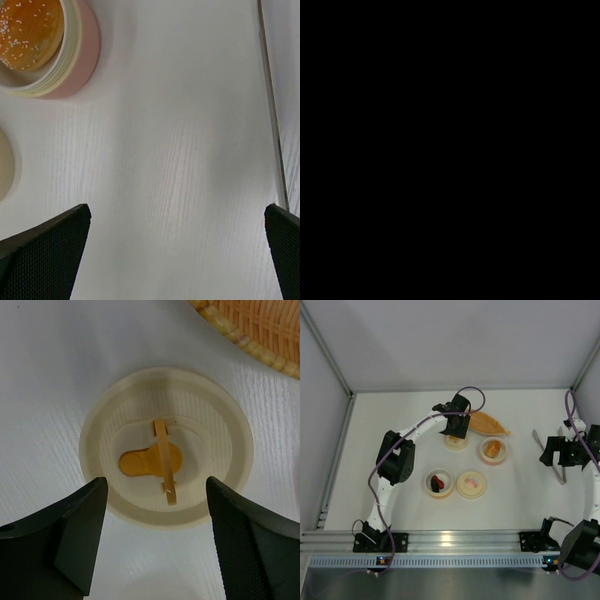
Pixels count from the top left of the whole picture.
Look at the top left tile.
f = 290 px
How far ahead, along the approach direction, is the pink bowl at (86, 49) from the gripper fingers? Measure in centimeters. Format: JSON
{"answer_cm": 17.9}
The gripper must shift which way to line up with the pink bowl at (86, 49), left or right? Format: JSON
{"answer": "left"}
